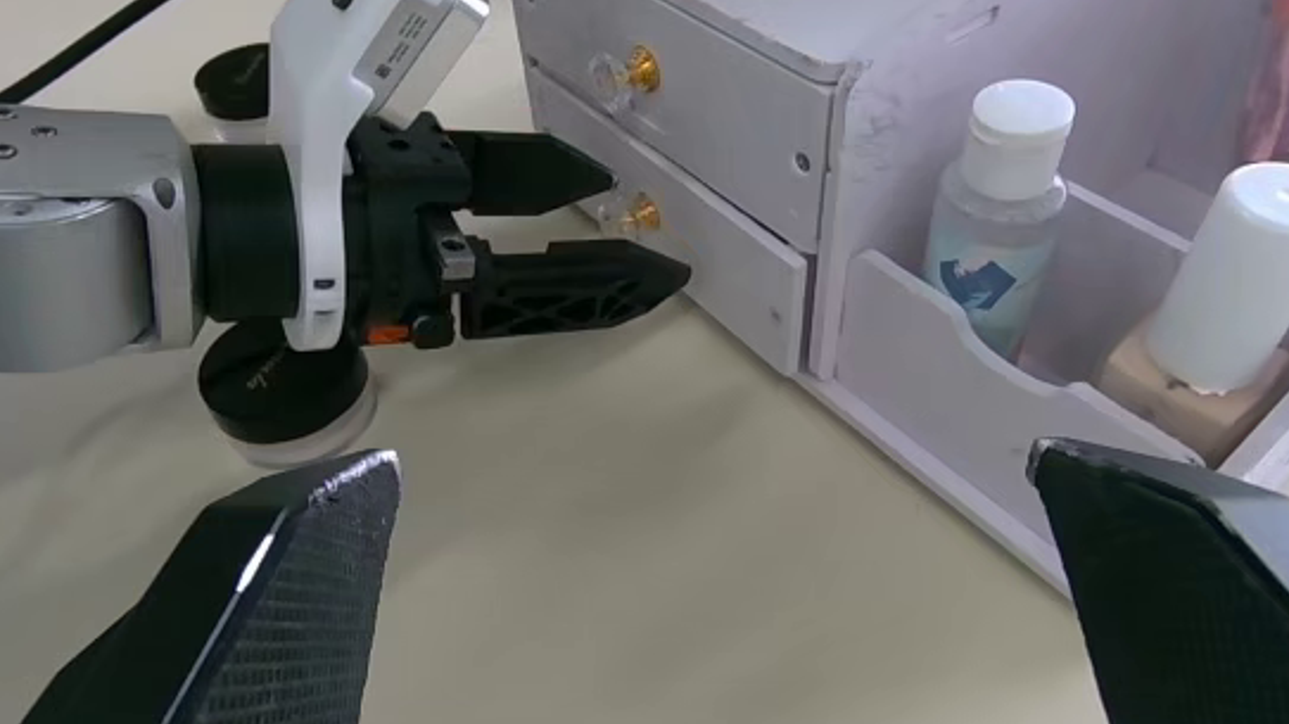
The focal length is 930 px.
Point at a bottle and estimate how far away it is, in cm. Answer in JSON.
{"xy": [998, 207], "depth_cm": 22.1}
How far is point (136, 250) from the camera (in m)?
0.224
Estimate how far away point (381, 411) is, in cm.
32.1
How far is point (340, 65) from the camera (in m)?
0.223
